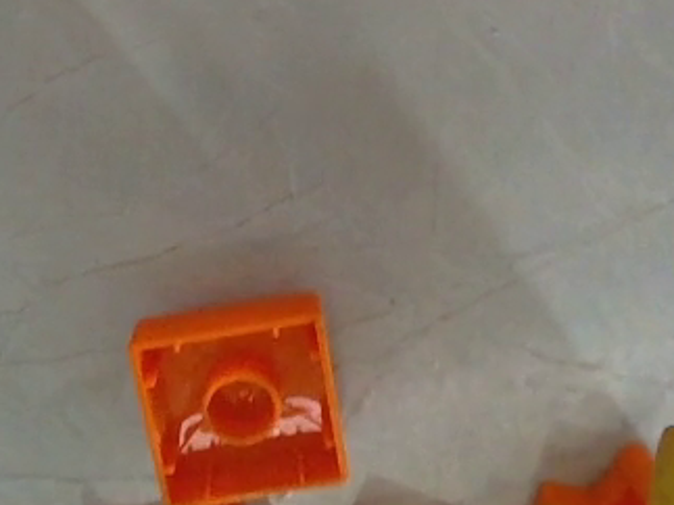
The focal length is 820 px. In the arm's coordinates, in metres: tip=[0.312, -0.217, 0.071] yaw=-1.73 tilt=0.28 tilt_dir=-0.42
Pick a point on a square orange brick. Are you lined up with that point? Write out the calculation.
Square orange brick: at (238, 397)
Going straight down, the gripper lands at: (295, 336)
Offset right in the image ~ -0.009 m
Offset up in the image ~ -0.012 m
Image right, in the arm's axes = (cos(yaw), sin(yaw)) = (cos(-1.73), sin(-1.73)) = (-0.159, -0.987)
Image up, in the arm's axes = (-sin(yaw), cos(yaw)) = (0.987, -0.159)
Move = offset right * image right + offset up * image up = -0.009 * (-0.159, -0.987) + (-0.012) * (0.987, -0.159) = (-0.010, 0.011) m
New position = tip + move = (0.312, -0.217) + (-0.010, 0.011) = (0.302, -0.206) m
Length of the move = sqrt((-0.010)**2 + 0.011**2) = 0.015 m
Lined up (within 0.02 m)? 0.015 < 0.02, so yes
